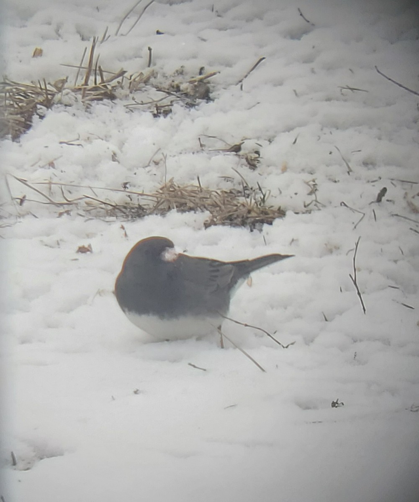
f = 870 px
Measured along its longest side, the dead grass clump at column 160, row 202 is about 23.4 cm.
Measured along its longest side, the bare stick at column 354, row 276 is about 5.5 cm.
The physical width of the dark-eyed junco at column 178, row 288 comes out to 6.7 cm.
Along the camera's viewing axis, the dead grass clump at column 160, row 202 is 74.7 cm out.
